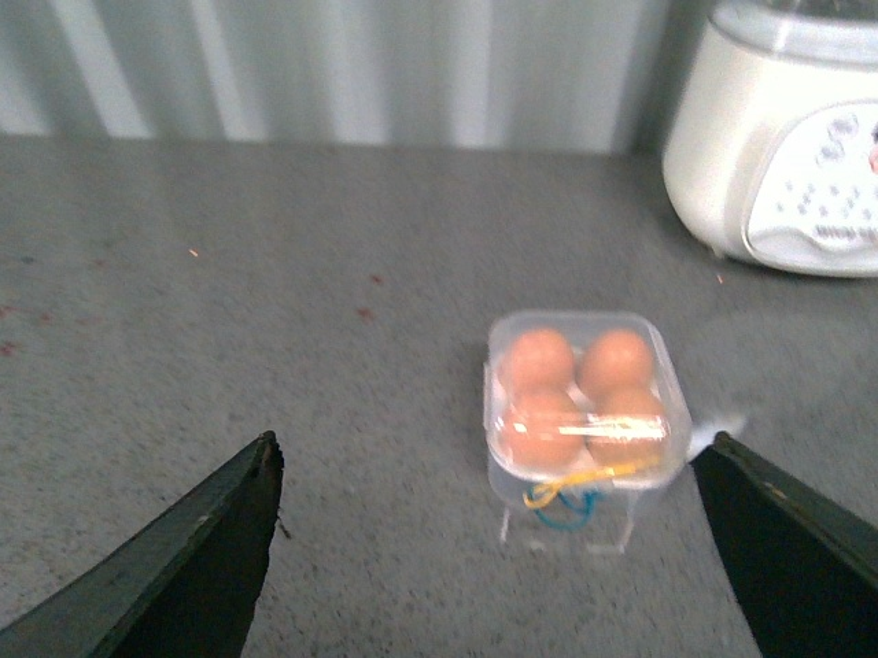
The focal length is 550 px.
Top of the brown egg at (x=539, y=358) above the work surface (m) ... 0.062
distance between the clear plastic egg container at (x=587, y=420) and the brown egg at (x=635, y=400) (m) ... 0.026
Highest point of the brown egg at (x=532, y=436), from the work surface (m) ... 0.059
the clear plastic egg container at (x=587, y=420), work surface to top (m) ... 0.063
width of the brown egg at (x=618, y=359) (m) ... 0.039
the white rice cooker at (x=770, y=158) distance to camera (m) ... 0.386
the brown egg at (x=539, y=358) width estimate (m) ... 0.040
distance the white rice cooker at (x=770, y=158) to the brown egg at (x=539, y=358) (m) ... 0.246
